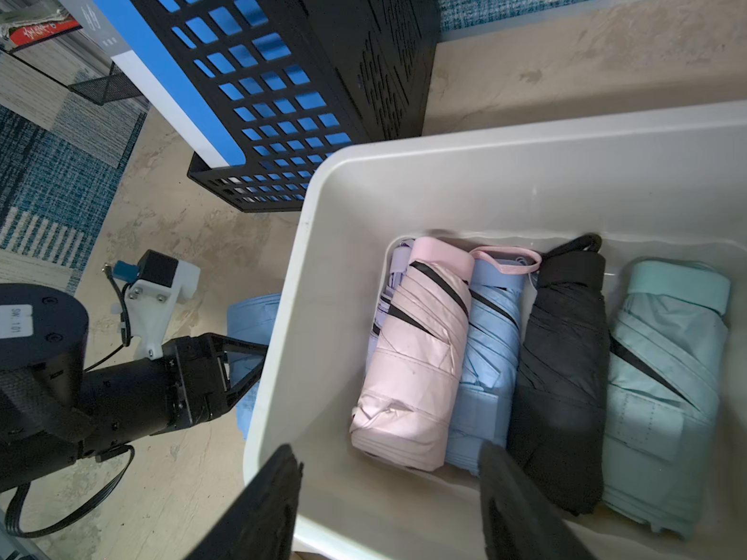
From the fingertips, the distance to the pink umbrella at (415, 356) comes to 127 mm.
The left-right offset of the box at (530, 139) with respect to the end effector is 77 mm right.
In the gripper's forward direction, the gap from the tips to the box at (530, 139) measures 129 mm.
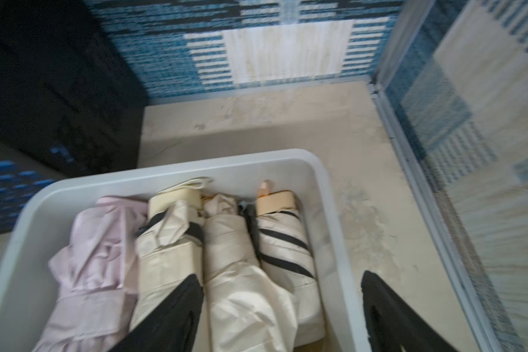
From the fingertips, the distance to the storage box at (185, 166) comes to 164 mm.
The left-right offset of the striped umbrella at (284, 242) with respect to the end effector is 1 mm right.
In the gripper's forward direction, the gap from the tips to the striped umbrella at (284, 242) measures 117 mm.
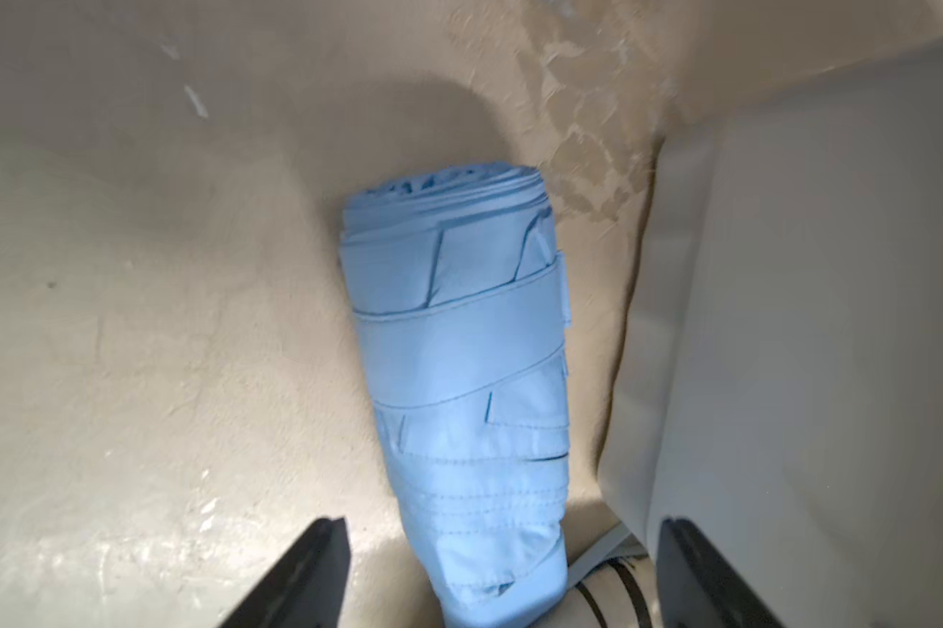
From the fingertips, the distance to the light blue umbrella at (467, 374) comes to 55 mm.
